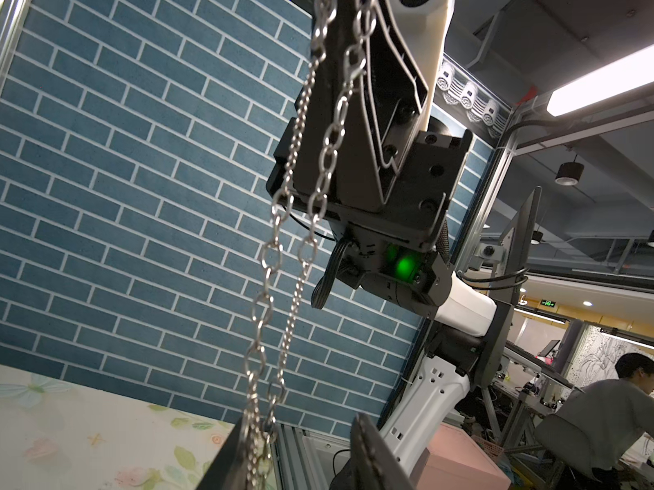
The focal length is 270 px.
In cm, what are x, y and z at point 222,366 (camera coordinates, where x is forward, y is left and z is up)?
(59.8, 24.3, -26.4)

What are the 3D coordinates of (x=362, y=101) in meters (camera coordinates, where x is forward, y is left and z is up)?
(0.106, -0.012, 0.049)

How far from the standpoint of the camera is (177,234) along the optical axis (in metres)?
0.55

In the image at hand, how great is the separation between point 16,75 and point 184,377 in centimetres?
61.3

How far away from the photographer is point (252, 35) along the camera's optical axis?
57.3 cm

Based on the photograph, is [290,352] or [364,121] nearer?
[364,121]

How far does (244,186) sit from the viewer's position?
1.923 ft

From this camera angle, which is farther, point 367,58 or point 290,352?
point 290,352

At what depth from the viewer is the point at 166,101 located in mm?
528

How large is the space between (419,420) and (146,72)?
73.6 centimetres

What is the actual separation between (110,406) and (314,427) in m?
0.47

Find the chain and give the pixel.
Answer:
(277, 221)

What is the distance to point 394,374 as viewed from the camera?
759mm

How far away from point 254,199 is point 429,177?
0.50 m

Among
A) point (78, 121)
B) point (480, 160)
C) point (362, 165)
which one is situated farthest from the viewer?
point (480, 160)

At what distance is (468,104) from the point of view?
0.75 meters

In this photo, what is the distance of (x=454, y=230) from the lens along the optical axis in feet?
2.54

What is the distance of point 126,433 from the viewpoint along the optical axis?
421 mm
